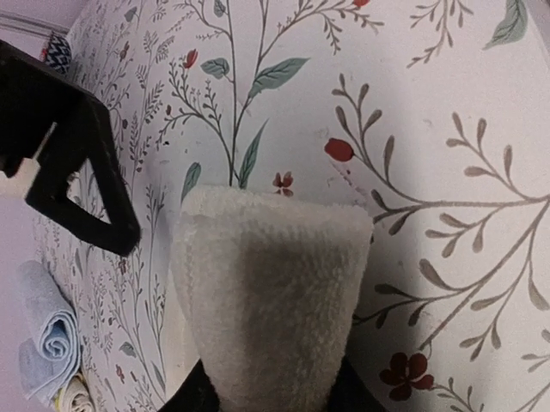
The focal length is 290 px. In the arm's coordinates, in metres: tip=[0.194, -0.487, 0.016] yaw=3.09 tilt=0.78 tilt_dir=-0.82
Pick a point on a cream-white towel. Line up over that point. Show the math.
Cream-white towel: at (268, 266)
Spot straight below the gripper: (273, 349)
Offset right in the picture: about 0.022 m
Offset up in the picture: about 0.036 m
Picture right, in the arm's axes = (cos(yaw), sin(yaw)) = (cos(3.09), sin(3.09)) = (-0.999, 0.052)
Picture up, in the arm's axes = (-sin(yaw), cos(yaw)) = (-0.052, -0.999)
Move = offset right * picture right + offset up * picture up = 0.022 * (-0.999, 0.052) + 0.036 * (-0.052, -0.999) = (-0.024, -0.035) m
Goal = tip + move = (0.194, -0.487) + (-0.024, -0.035) = (0.170, -0.522) m
Distance to move = sqrt((-0.024)^2 + (-0.035)^2) = 0.042 m
Lined up to begin with (within 0.02 m)? 0.042 >= 0.02, so no
